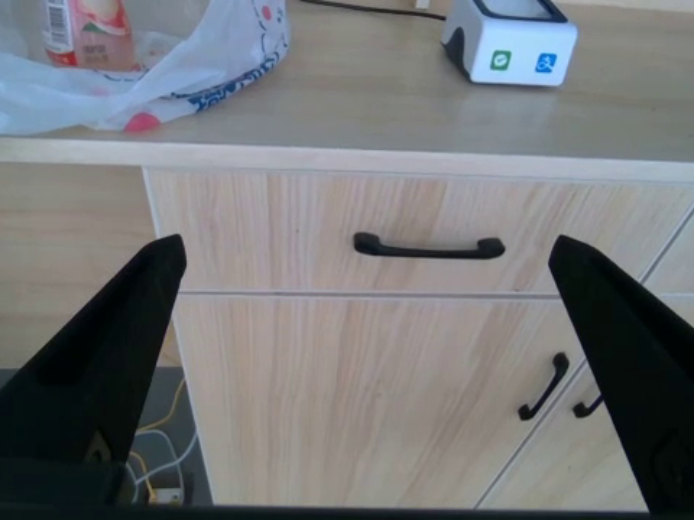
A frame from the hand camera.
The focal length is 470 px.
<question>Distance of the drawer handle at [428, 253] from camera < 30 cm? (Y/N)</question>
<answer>N</answer>
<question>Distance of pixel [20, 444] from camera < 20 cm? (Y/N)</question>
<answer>Y</answer>
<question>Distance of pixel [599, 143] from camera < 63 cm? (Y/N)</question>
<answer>Y</answer>
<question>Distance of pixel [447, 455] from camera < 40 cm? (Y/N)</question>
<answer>N</answer>
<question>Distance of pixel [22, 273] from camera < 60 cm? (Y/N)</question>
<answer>N</answer>
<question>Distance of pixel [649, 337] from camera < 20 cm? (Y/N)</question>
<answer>Y</answer>
